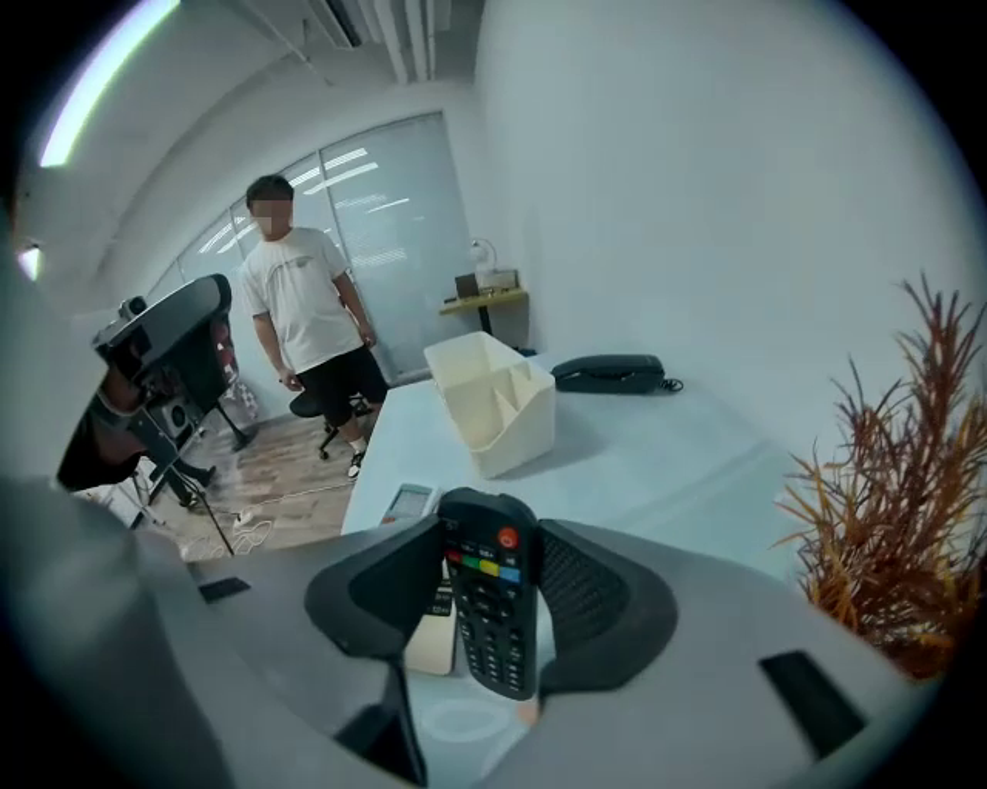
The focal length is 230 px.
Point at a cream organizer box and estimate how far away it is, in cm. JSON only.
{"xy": [491, 399], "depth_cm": 30.9}
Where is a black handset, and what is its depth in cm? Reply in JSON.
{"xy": [613, 373], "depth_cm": 36.2}
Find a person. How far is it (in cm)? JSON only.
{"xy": [309, 310], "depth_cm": 85.1}
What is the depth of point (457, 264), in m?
1.83
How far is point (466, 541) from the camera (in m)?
0.09
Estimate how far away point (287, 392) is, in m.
2.07
